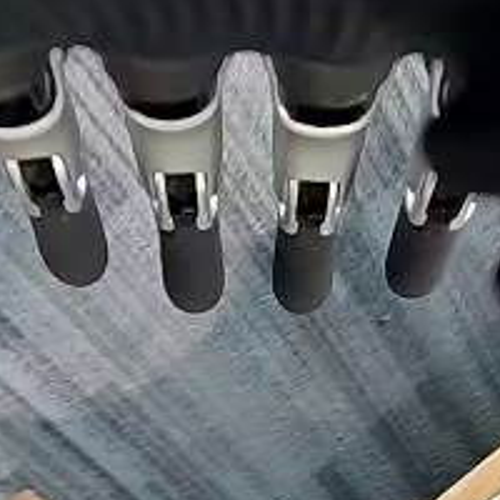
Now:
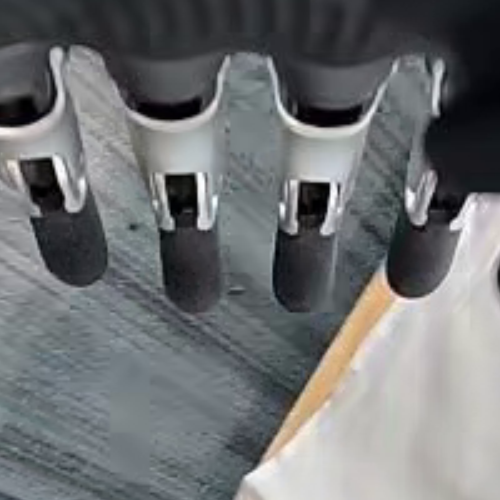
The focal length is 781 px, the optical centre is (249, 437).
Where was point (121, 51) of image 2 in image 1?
on the gripper
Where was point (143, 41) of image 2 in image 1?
on the gripper
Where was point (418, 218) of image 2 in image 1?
on the gripper
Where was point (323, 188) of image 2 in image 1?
on the gripper
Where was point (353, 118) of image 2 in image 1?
on the gripper
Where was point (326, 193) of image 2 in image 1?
on the gripper
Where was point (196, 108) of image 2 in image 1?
on the gripper
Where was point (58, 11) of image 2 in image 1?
on the gripper
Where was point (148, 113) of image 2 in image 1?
on the gripper
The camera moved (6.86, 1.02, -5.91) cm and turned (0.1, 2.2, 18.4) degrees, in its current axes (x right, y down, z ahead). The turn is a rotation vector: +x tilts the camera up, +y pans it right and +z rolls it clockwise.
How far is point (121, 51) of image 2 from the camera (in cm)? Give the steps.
Match in image 1: it moves with the camera, so can't triangulate
Depth ≈ 8.2 cm
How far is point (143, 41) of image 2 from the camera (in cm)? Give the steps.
Match in image 1: it moves with the camera, so can't triangulate
Depth ≈ 7.9 cm
